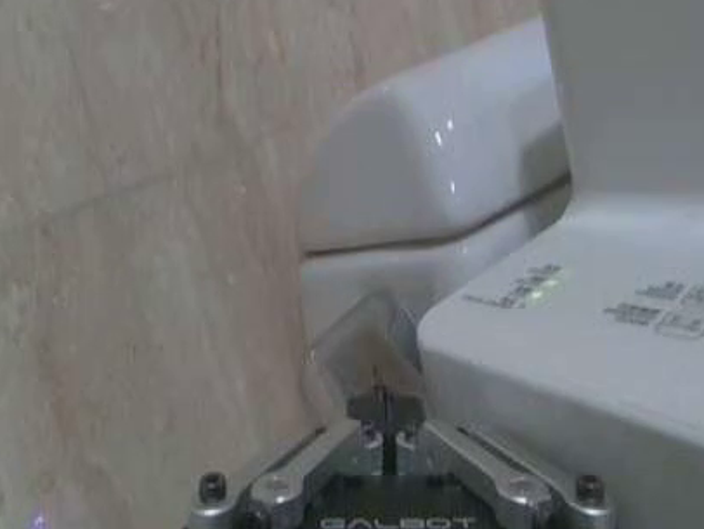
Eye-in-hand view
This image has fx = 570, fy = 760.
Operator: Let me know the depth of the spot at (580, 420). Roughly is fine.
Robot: 15 cm.
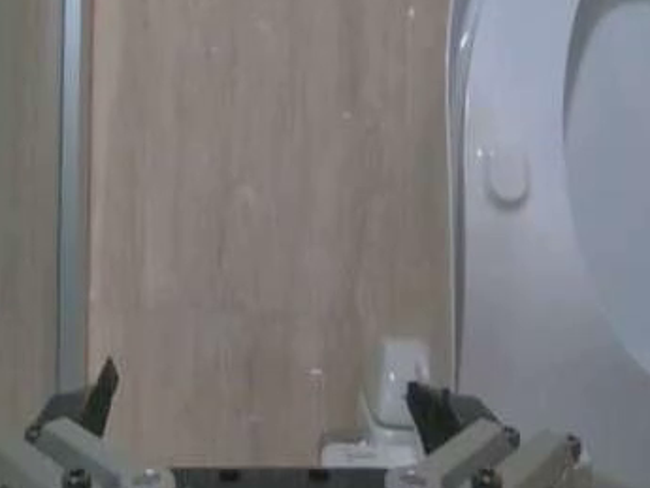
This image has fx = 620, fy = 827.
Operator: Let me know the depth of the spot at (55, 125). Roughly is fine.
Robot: 74 cm.
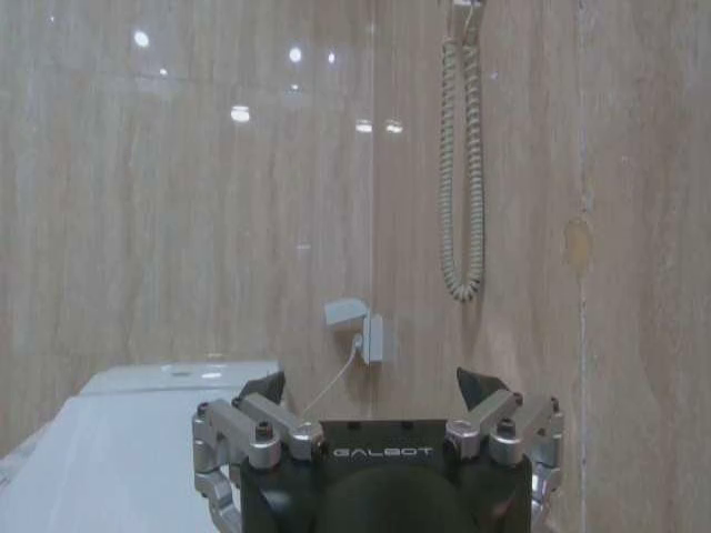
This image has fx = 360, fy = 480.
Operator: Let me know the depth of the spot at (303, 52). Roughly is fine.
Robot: 106 cm.
